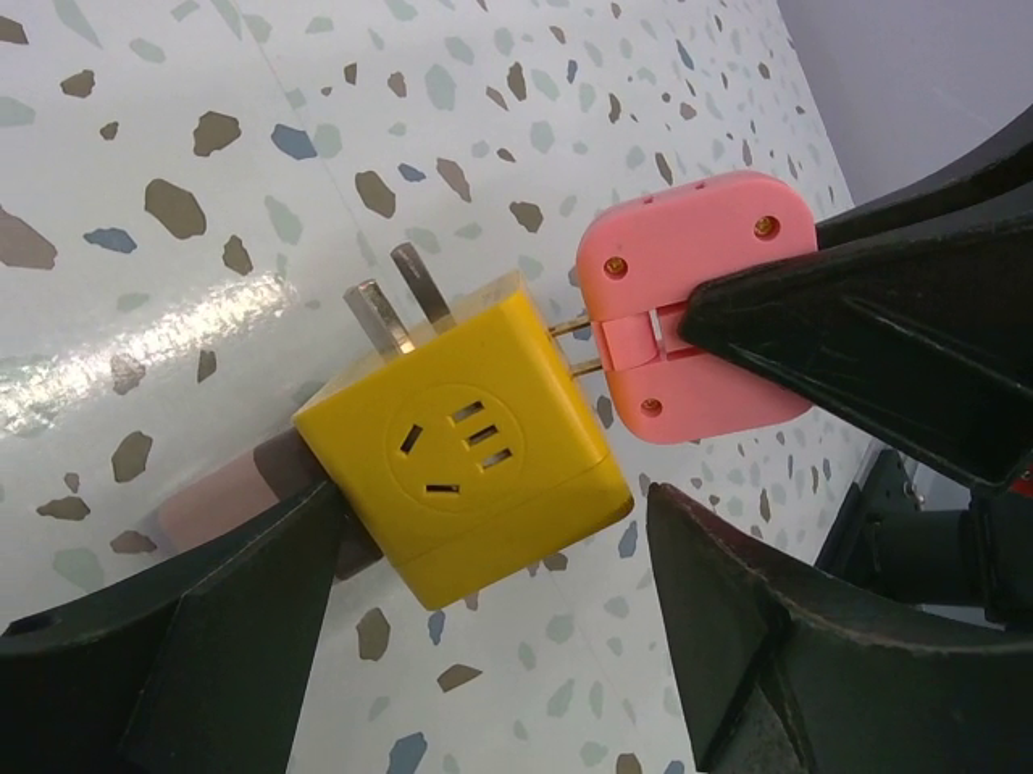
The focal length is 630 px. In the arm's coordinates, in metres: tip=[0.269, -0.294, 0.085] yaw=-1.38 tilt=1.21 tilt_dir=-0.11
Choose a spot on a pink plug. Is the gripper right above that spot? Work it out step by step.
Pink plug: pixel (686, 250)
Going straight down, the gripper lands at: (492, 495)
Gap right in the picture ≈ 0.025 m
Gap up in the picture ≈ 0.056 m
Picture right, in the arm's axes = (cos(yaw), sin(yaw)) = (cos(-1.38), sin(-1.38)) = (0.190, -0.982)
Picture up, in the arm's axes = (-sin(yaw), cos(yaw)) = (0.982, 0.190)
Move = gap right × picture right + gap up × picture up = 0.025 × (0.190, -0.982) + 0.056 × (0.982, 0.190) = (0.060, -0.014) m
Goal = tip + move = (0.269, -0.294) + (0.060, -0.014) = (0.329, -0.308) m
Distance to move = √(0.060² + (-0.014)²) = 0.062 m
Lined up (within 0.02 m)? 0.062 ≥ 0.02, so no
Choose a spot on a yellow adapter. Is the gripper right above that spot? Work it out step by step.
Yellow adapter: pixel (460, 468)
Going straight down, the gripper lands at: (492, 495)
Gap right in the picture ≈ -0.012 m
Gap up in the picture ≈ 0.004 m
Picture right, in the arm's axes = (cos(yaw), sin(yaw)) = (cos(-1.38), sin(-1.38)) = (0.190, -0.982)
Picture up, in the arm's axes = (-sin(yaw), cos(yaw)) = (0.982, 0.190)
Move = gap right × picture right + gap up × picture up = -0.012 × (0.190, -0.982) + 0.004 × (0.982, 0.190) = (0.002, 0.013) m
Goal = tip + move = (0.269, -0.294) + (0.002, 0.013) = (0.271, -0.281) m
Distance to move = √(0.002² + 0.013²) = 0.013 m
Lined up (within 0.02 m)? 0.013 < 0.02, so yes
